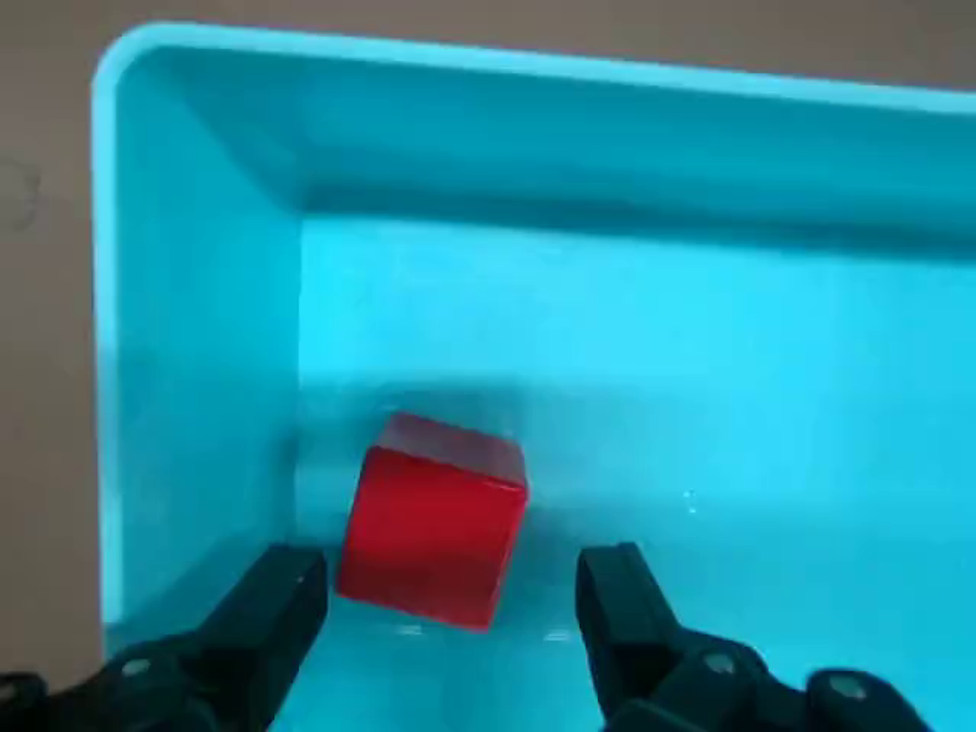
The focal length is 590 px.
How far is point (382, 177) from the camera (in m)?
0.193
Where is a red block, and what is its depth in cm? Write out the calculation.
Position in the image: (433, 519)
Edges: (354, 499), (515, 541)
Size in pixels = √((515 − 354)² + (541 − 499)²) = 166 px
Real size ≈ 4.9 cm
Distance = focal length × real size / size in pixels = 590 × 4.9 / 166 = 17.4 cm
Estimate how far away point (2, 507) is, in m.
0.219
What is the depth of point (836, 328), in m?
0.220
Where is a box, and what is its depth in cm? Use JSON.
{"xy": [197, 305], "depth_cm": 14.5}
